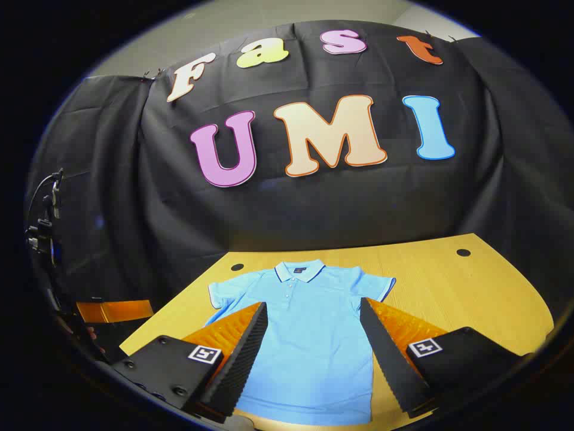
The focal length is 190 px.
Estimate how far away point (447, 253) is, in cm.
52.4
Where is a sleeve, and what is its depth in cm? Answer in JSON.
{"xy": [226, 291], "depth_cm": 52.8}
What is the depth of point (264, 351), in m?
0.301
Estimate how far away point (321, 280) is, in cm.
55.7
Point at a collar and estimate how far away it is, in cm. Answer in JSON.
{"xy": [314, 265], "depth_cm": 64.4}
